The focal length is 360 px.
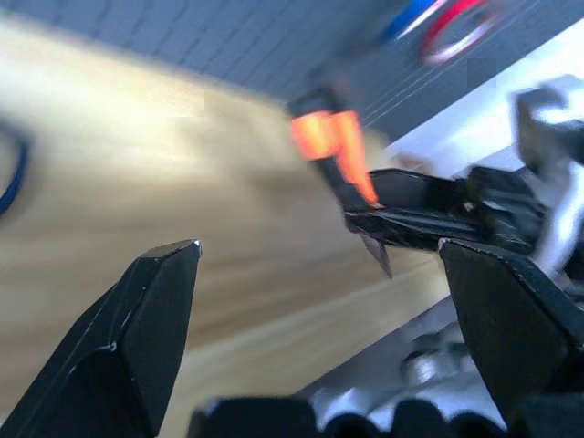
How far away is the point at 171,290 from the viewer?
0.082 metres

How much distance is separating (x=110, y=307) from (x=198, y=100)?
0.352 meters

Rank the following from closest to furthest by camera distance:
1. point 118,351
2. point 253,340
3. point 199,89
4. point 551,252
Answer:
1. point 118,351
2. point 551,252
3. point 253,340
4. point 199,89

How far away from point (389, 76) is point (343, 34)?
13.7 cm

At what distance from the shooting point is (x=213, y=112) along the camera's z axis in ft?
1.280

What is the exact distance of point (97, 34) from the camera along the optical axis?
29.8 cm

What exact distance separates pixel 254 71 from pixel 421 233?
306 mm

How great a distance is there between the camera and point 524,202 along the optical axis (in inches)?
7.08

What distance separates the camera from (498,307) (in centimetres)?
7.9

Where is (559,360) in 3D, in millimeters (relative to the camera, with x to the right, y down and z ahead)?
(47, 25, 62)

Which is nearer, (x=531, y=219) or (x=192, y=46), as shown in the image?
(x=531, y=219)

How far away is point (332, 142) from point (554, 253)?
12.0 centimetres

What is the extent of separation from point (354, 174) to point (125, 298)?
0.486 ft

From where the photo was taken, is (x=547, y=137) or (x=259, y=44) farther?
(x=259, y=44)

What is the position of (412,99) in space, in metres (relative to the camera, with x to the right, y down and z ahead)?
(0.203, -0.203, 0.602)

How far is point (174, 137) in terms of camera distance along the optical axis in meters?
0.332

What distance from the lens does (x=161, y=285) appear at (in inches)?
2.98

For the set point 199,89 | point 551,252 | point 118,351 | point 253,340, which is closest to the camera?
point 118,351

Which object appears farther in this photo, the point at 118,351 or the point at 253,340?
the point at 253,340

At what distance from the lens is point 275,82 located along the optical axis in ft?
1.412

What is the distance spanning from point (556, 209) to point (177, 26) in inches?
12.55

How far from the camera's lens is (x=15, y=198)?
0.697 ft

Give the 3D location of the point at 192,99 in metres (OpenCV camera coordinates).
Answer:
(-0.103, -0.126, 0.374)
